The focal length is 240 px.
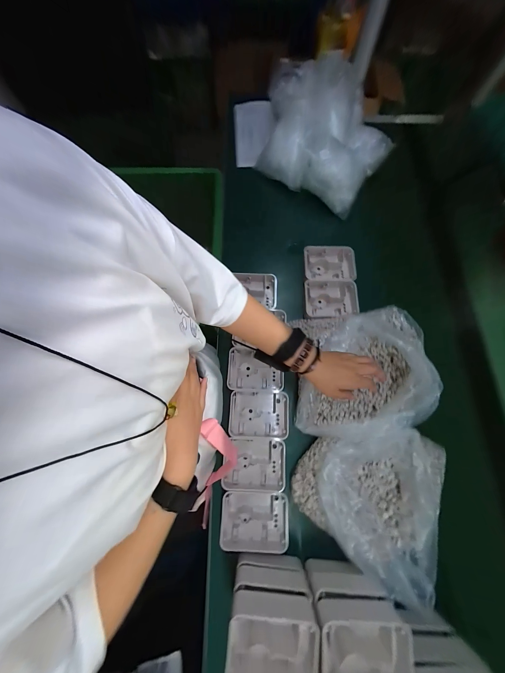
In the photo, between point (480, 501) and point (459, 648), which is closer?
point (459, 648)

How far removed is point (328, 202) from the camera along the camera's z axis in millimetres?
685

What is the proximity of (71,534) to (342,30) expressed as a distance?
1180 mm

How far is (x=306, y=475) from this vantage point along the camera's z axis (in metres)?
0.482

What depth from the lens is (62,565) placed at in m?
0.156

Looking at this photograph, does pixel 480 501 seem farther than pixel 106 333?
Yes

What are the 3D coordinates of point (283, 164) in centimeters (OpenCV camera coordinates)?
(8.8, -49.4, 68.0)

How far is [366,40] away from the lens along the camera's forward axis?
0.715 metres

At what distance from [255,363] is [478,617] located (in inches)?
34.73

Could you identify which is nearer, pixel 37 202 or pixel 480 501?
pixel 37 202

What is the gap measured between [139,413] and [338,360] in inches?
12.70

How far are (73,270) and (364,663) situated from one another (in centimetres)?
65.1

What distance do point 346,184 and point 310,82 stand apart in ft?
0.956

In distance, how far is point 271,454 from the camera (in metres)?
0.526

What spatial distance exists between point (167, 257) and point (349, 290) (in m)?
0.547

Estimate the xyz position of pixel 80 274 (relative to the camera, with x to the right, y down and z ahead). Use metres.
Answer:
(-0.108, -0.039, 0.149)

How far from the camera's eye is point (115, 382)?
172mm

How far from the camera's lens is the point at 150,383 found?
0.197 meters

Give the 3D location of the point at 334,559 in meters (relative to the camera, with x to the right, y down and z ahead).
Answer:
(0.163, 0.442, 0.471)

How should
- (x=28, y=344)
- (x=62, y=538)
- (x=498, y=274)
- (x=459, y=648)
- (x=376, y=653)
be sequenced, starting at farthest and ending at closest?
(x=498, y=274), (x=459, y=648), (x=376, y=653), (x=62, y=538), (x=28, y=344)

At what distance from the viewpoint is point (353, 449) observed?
44.5 cm

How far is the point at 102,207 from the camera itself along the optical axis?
0.530ft

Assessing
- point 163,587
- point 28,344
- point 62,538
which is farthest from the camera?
point 163,587
